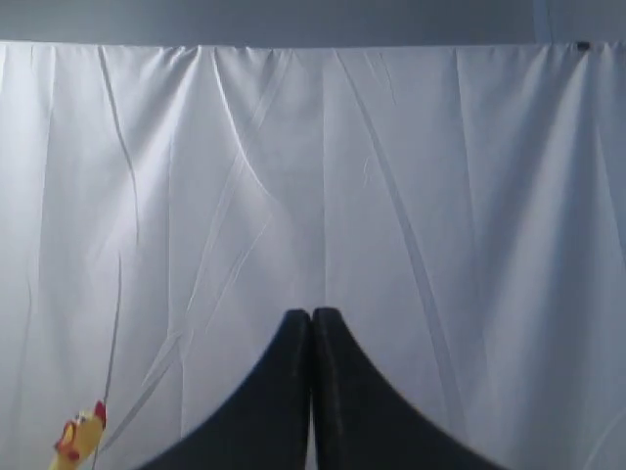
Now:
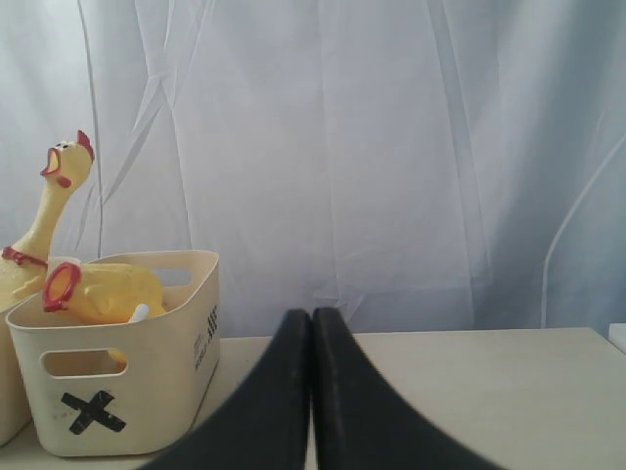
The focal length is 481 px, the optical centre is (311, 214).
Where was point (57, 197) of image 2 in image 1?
[64, 469]
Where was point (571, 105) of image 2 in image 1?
[552, 393]
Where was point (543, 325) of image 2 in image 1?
out of view
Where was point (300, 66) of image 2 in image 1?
hidden
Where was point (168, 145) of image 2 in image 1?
[173, 400]
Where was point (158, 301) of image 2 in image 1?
out of view
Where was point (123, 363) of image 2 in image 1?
out of view
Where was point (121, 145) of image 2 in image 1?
[129, 397]
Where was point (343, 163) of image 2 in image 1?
hidden
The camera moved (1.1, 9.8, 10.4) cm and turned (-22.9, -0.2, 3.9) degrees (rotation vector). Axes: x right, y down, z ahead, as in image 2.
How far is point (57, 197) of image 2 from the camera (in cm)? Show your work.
Same point in image 1: (64, 469)
Lens distortion: small
With the camera's turn undone = (64, 469) rotated by (22.9, 0.2, -3.9) degrees = (105, 270)
Disparity in y = 270 - 197 = 73 px
Pixels from centre = 270 - 214 = 56 px
Depth = (focal length * move down - pixels from centre * move ahead) / disparity = (481 * 9.8 - 56 * 10.4) / 73 = (4713.8 - 582.4) / 73 = 4131.4 / 73 = 56.6 cm
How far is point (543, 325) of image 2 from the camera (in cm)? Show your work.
Same point in image 1: out of view, so can't triangulate
Estimated depth ≈ 79.9 cm
